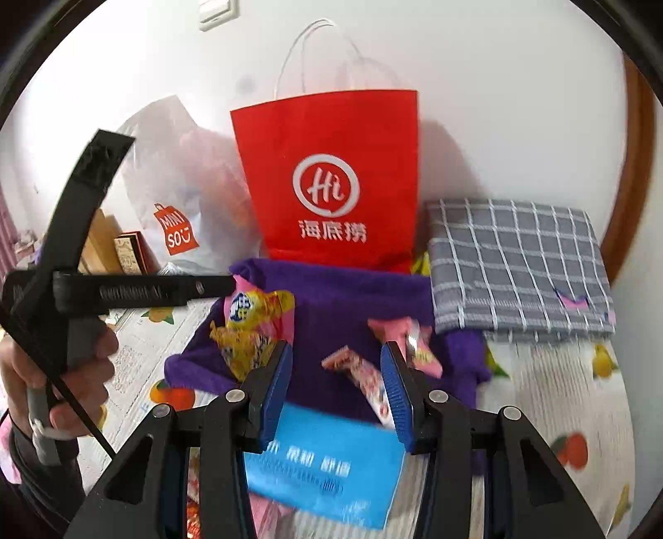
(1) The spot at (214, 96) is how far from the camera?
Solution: About 13.7 in
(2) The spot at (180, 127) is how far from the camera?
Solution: About 10.6 in
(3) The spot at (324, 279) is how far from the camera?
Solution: About 14.7 in
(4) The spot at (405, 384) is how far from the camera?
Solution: About 3.1 in
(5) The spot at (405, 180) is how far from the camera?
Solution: About 10.7 in
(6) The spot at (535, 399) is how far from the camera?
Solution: About 8.3 in
